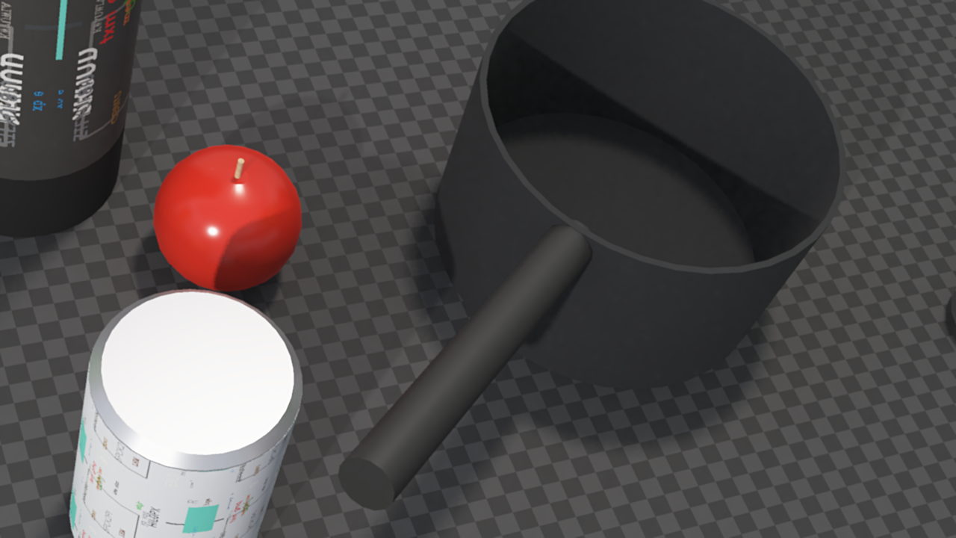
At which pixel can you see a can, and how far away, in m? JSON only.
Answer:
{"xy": [184, 420], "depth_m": 0.560}

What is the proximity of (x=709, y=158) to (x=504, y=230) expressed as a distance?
0.560 feet

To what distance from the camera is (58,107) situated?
0.66 m

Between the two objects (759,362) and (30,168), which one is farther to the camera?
(759,362)

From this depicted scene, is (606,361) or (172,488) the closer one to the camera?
(172,488)

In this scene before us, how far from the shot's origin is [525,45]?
0.78 meters

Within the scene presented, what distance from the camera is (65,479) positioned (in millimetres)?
657

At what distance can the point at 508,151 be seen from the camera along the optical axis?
32.12 inches

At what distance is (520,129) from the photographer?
0.83 meters

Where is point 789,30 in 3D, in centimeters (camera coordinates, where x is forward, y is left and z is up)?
(93.0, -17.5, 13.4)

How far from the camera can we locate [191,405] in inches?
22.21

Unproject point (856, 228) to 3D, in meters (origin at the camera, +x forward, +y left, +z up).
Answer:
(0.852, -0.195, 0.021)

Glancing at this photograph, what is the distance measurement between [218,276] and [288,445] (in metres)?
0.08

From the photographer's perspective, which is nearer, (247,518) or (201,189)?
(247,518)

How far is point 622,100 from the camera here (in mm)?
836

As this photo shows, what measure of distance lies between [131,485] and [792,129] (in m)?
0.37

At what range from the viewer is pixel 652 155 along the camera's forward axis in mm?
839

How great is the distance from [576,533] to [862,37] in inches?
15.18
